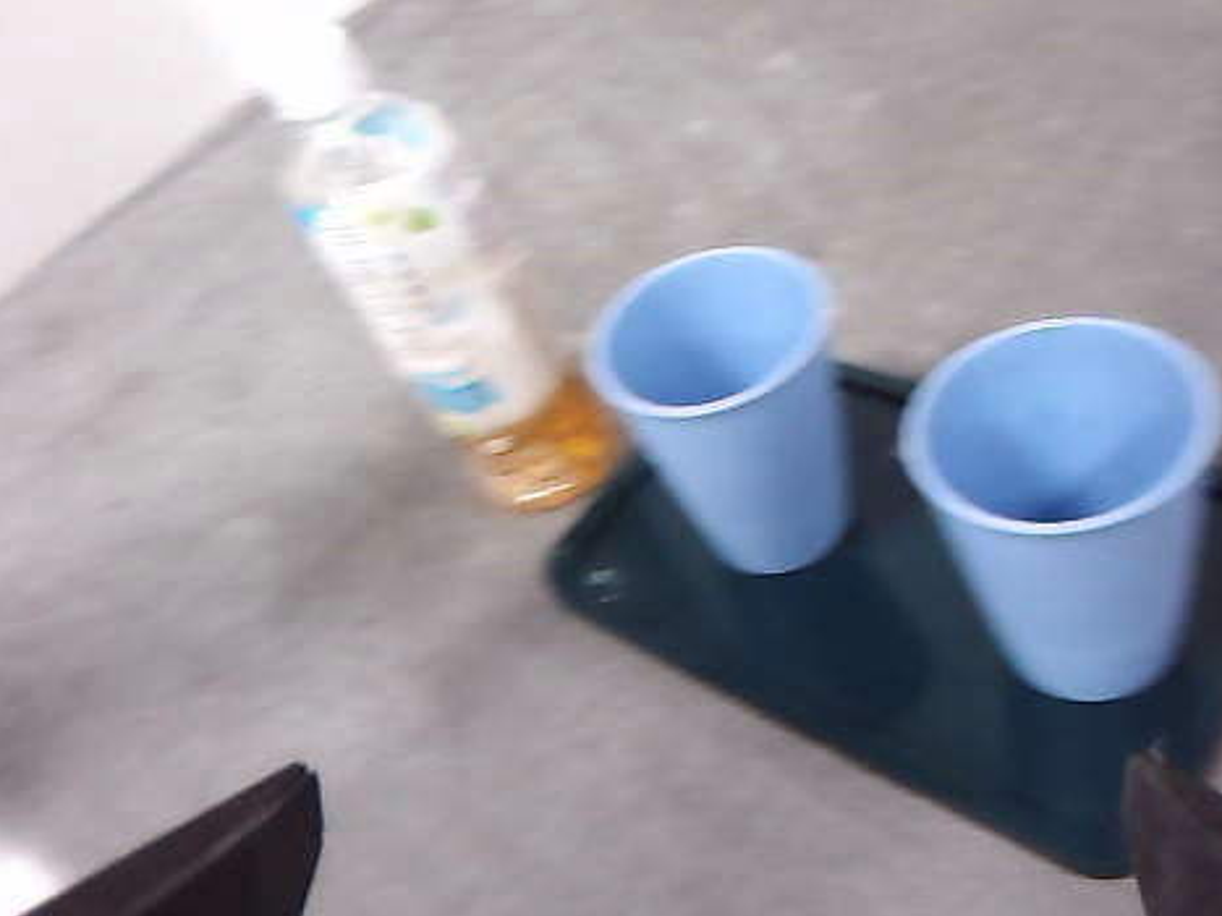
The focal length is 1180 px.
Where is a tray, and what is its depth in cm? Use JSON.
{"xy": [867, 650], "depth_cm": 42.7}
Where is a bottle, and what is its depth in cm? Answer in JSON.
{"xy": [383, 192], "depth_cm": 41.7}
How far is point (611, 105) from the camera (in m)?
0.726
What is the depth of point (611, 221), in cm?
65.1
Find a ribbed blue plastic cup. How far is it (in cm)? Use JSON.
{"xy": [1058, 440], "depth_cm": 38.0}
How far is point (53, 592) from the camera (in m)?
0.590
